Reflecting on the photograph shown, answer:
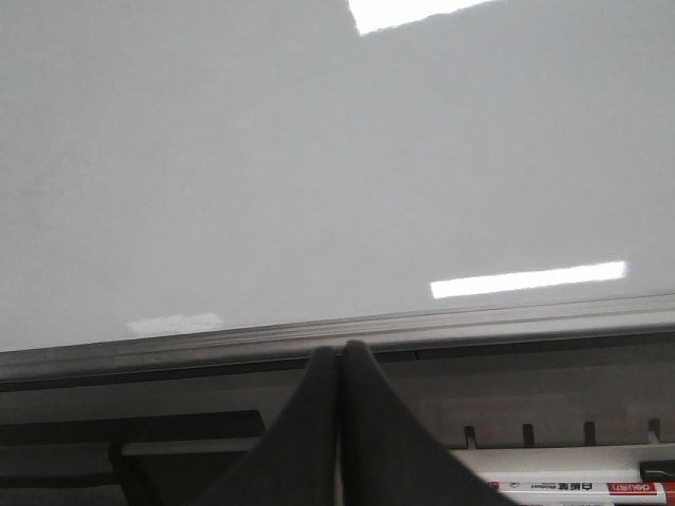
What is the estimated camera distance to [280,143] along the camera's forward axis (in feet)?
1.103

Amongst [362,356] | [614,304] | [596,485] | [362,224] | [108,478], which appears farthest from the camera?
[108,478]

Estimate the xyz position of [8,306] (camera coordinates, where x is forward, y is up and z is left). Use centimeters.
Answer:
(37.8, -4.7, 24.1)

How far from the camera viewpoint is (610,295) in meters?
0.275

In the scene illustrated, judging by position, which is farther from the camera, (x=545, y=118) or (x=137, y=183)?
(x=137, y=183)

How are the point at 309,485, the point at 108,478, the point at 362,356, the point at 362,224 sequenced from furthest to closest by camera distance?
the point at 108,478
the point at 362,224
the point at 362,356
the point at 309,485

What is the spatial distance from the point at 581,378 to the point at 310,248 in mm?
191

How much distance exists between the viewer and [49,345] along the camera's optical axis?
0.364 metres

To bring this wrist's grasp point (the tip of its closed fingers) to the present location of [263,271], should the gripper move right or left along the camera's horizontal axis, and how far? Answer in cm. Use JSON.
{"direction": "left", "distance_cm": 5.1}

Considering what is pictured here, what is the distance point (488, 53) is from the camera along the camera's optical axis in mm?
307

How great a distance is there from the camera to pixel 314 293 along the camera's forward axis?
318 mm

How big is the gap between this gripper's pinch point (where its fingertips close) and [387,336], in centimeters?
18.4

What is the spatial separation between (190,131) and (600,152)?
256mm

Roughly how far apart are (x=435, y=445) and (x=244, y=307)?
266 mm

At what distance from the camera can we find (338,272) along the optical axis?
0.315 m

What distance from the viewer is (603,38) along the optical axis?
0.955 feet

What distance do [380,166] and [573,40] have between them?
0.129m

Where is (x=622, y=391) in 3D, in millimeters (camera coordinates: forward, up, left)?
(331, -95, -178)

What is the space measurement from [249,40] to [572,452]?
14.10 inches

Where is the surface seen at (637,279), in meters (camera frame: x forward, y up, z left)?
(0.272, -0.020, -0.155)

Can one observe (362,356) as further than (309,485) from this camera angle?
Yes

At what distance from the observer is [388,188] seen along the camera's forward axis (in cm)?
31.4

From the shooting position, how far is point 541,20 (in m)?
0.301

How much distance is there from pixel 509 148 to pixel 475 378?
0.151 m

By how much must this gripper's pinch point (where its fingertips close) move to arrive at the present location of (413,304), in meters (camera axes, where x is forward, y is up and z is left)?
(0.184, -0.005, -0.041)

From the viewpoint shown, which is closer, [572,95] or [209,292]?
[572,95]

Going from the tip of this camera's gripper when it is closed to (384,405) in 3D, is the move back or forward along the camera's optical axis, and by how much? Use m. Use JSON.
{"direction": "back", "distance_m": 0.032}
